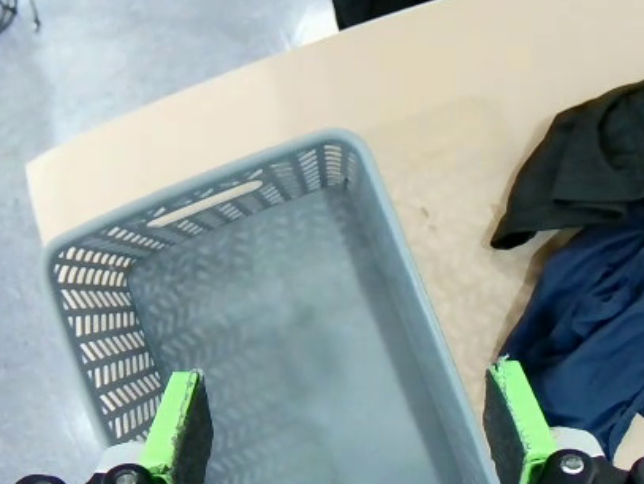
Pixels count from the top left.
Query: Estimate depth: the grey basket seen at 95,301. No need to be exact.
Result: 39 centimetres
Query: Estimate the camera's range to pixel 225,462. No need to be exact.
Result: 45 centimetres
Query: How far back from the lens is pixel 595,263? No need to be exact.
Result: 38 centimetres
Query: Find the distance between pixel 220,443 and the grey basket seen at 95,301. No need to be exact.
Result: 15 centimetres
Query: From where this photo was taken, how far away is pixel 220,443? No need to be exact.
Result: 45 centimetres
